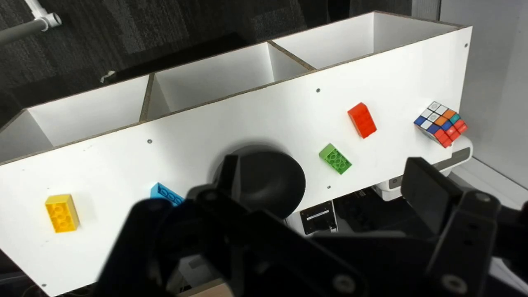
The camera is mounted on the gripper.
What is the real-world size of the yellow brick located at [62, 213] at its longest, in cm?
Maybe 6.5 cm.
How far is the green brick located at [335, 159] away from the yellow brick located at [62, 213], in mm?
Around 497 mm.
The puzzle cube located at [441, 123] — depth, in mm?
It's about 592 mm away.
